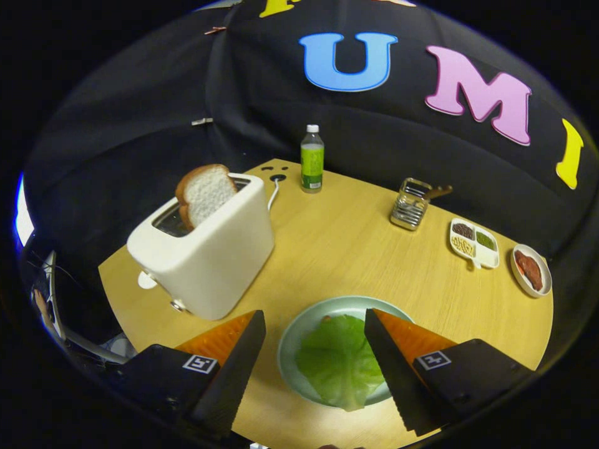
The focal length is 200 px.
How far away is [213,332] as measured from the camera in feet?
0.343

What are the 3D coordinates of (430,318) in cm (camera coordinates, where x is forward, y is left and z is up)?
(25.8, -21.8, -18.2)

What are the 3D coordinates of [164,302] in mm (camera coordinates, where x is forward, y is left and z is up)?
(295, 259, -162)

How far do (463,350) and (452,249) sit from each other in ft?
1.414

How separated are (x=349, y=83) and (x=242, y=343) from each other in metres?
0.724

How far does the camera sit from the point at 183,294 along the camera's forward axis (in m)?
0.197

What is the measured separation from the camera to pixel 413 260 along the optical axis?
1.200 ft

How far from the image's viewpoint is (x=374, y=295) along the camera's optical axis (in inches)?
12.18

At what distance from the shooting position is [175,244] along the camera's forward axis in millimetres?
193

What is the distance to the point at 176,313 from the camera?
28.0 centimetres

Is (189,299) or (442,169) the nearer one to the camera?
(189,299)

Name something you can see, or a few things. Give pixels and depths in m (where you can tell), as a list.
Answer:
- green bottle [312,159]: 0.511 m
- wooden table [349,249]: 0.402 m
- white toaster [206,255]: 0.214 m
- divided white tray [473,244]: 0.362 m
- wire rack [410,204]
- small round dish [531,269]

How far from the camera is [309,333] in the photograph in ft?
0.819

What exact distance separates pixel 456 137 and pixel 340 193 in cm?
41.4

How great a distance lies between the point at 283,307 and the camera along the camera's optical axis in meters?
0.297

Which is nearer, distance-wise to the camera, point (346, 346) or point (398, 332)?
point (398, 332)

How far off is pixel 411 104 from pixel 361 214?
16.30 inches

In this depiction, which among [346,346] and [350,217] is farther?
[350,217]
